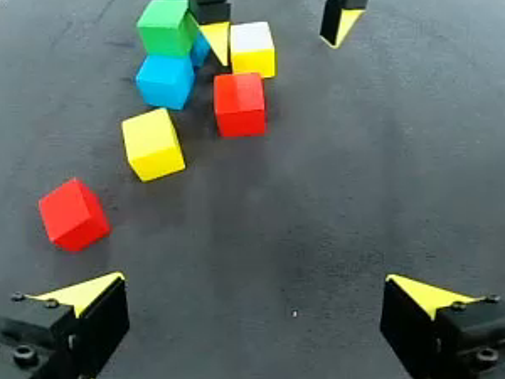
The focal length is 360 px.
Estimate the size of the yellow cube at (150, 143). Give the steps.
Real size: about 4.2 cm
Edge pixels: (141, 114), (162, 176)
Size in pixels = sqrt((162 - 141)^2 + (176 - 114)^2) = 65 px
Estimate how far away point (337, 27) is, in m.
0.250
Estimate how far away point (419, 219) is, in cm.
20.3
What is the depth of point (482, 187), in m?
0.209
